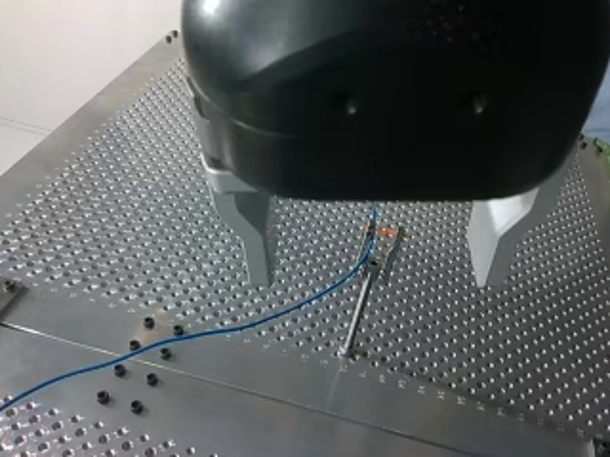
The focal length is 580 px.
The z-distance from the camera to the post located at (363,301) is 54.1 centimeters.
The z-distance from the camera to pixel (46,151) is 76.8 centimeters.
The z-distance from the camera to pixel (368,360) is 58.0 centimeters.
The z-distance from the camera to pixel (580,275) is 73.7 centimeters.
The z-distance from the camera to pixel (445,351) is 60.5 centimeters.
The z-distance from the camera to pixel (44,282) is 60.0 centimeters.
